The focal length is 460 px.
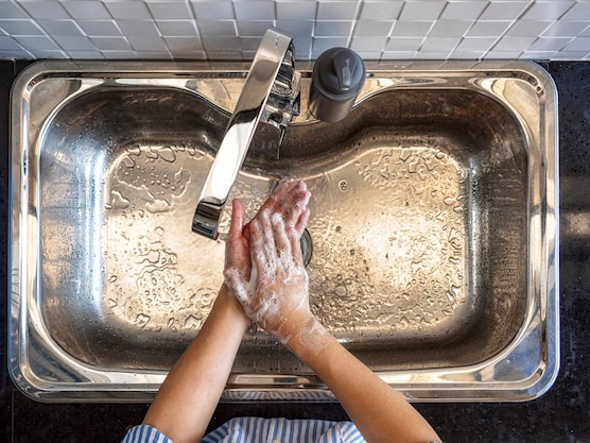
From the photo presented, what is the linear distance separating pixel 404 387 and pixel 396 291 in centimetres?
18

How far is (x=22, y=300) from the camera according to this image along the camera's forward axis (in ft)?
2.37

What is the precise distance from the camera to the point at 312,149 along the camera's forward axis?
2.78 feet

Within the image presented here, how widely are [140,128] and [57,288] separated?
311 millimetres

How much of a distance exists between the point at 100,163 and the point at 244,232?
31 centimetres

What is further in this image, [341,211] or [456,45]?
[341,211]

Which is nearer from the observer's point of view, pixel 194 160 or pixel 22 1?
pixel 22 1

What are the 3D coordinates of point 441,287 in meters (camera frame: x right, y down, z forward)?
(0.27, 0.12, 0.85)

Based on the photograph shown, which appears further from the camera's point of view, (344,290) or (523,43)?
(344,290)

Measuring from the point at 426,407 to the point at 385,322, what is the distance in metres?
0.15

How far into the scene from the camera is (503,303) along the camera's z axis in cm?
80

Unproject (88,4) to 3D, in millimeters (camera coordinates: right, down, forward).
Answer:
(-272, -286, 606)

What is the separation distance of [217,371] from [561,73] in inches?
29.0

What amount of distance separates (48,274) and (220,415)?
1.21 feet

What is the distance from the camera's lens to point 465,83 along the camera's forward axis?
744 mm

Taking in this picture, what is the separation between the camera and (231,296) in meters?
0.76

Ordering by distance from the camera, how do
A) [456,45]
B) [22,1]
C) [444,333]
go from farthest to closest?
1. [444,333]
2. [456,45]
3. [22,1]

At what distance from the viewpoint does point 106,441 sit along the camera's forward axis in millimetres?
766

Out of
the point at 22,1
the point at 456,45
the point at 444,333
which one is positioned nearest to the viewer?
the point at 22,1

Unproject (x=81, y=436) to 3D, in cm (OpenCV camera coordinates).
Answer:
(-36, 36, 77)

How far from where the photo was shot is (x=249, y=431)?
0.74 metres

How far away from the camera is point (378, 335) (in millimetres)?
842

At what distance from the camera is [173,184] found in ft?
2.80
